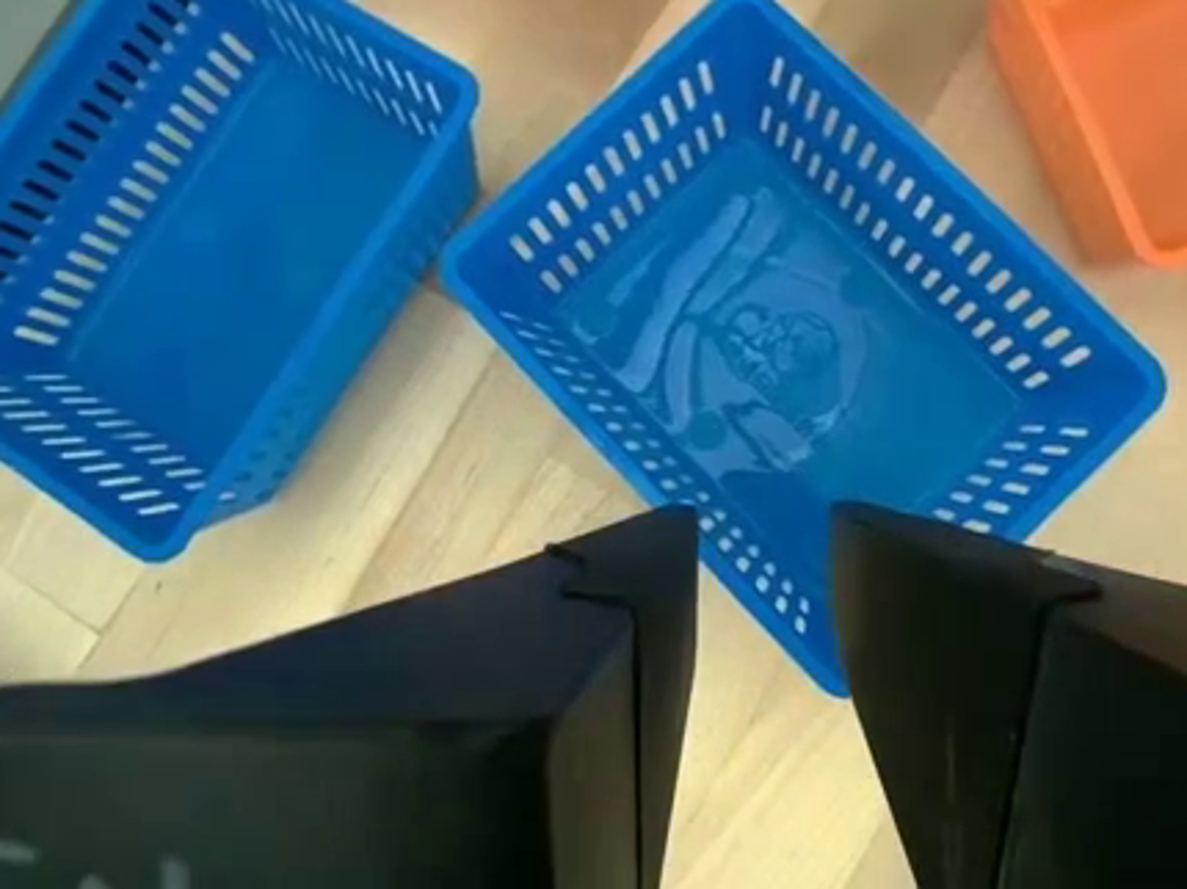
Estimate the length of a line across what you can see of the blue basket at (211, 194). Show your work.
Real size ≈ 15.4 cm
Edge pixels: (22, 471), (341, 0)
Apparent size = √((341 - 22)² + (471 - 0)²) = 569 px
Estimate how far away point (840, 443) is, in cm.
28.0
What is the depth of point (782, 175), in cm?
29.2
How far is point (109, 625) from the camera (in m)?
0.287
